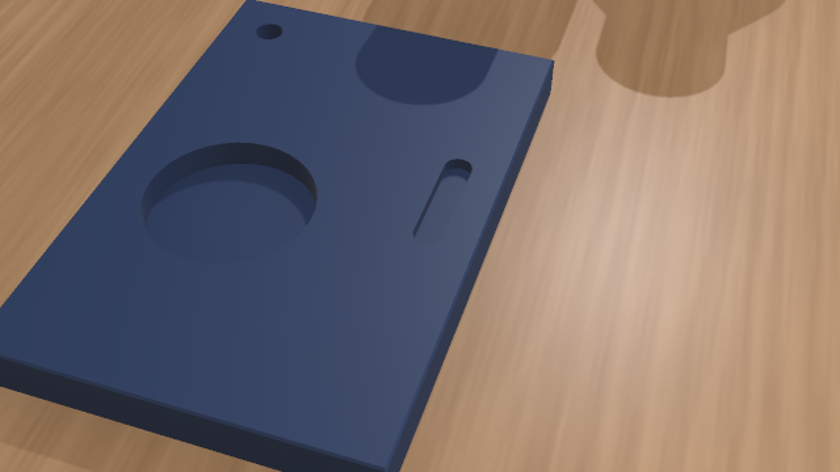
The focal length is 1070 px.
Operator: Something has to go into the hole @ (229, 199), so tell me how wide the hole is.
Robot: 1.6in
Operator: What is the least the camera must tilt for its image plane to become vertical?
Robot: 46°
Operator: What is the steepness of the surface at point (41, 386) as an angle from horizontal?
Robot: 90°
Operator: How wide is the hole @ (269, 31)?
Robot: 0.3in
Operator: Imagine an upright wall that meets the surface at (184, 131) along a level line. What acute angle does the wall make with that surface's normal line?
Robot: 0°
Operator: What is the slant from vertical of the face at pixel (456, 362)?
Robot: 90°
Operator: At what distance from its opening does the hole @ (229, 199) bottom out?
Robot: 0.3in
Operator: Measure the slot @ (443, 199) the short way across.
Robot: 0.3in
